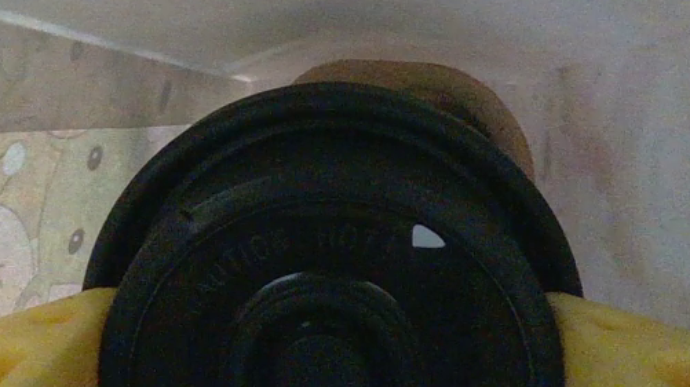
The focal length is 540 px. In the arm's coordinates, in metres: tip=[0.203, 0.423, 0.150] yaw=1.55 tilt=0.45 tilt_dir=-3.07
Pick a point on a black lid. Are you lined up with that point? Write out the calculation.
Black lid: at (332, 262)
Spot straight below the gripper: (332, 318)
Error right in the picture ≈ 0.001 m
Error up in the picture ≈ 0.016 m
Picture right, in the arm's axes = (cos(yaw), sin(yaw)) = (cos(1.55), sin(1.55)) = (0.021, 1.000)
Picture up, in the arm's axes = (-sin(yaw), cos(yaw)) = (-1.000, 0.021)
Move = error right × picture right + error up × picture up = 0.001 × (0.021, 1.000) + 0.016 × (-1.000, 0.021) = (-0.016, 0.001) m
Target = tip + move = (0.203, 0.423) + (-0.016, 0.001) = (0.187, 0.424) m
Distance to move = √((-0.016)² + 0.001²) = 0.016 m
Lined up (within 0.02 m)? 0.016 < 0.02, so yes
